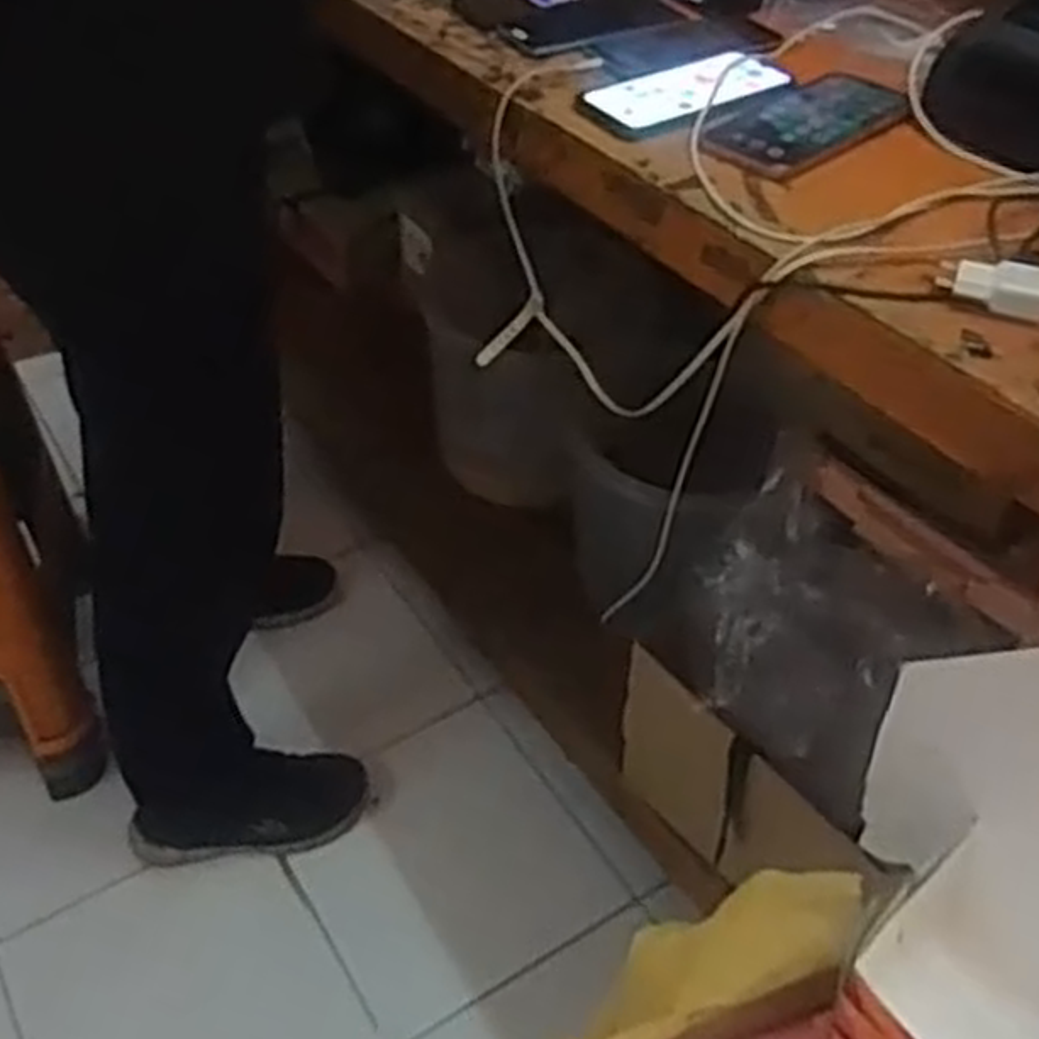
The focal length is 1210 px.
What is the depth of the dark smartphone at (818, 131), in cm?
92.2
